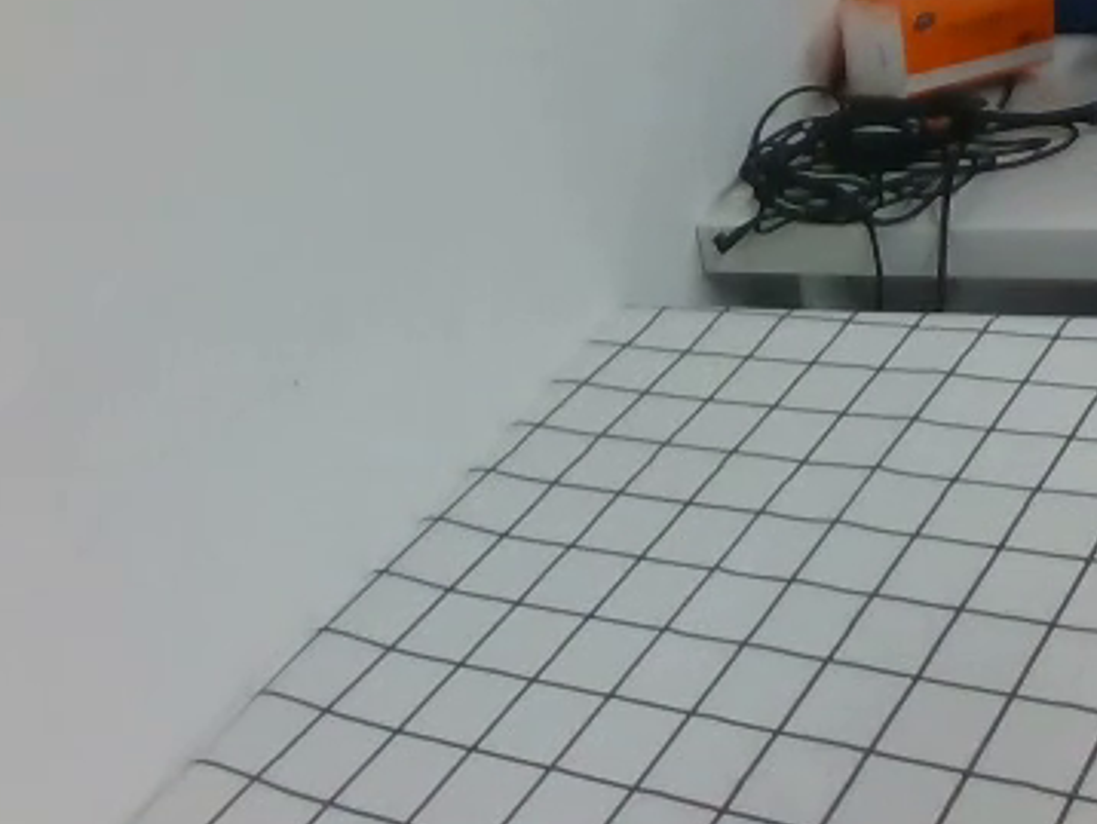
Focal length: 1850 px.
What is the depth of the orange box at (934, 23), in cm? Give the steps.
True span ~ 12.9 cm
Endpoints: (845, 38), (1051, 5)
Span in the image = sqrt((1051 - 845)**2 + (38 - 5)**2) = 209 px
Depth = focal length * true span / span in the image = 1850 * 12.9 / 209 = 114.2 cm
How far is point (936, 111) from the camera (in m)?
1.152
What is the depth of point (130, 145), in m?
0.716
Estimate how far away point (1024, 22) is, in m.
1.180
